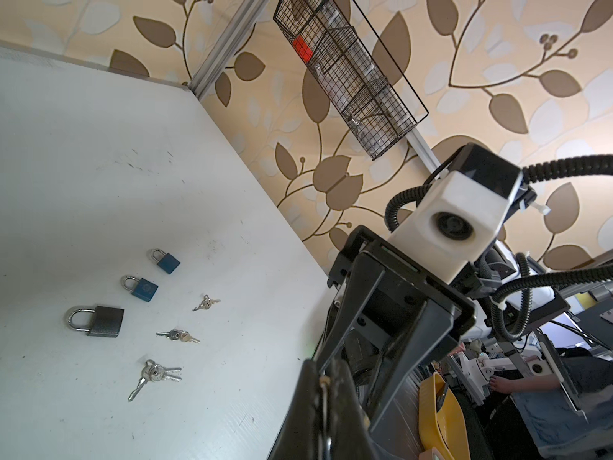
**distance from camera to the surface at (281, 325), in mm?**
535 mm.

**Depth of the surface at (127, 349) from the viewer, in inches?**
13.1 in.

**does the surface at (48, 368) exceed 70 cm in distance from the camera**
No.

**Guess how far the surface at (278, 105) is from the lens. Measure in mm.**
757 mm.

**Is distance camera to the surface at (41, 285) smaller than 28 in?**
Yes.

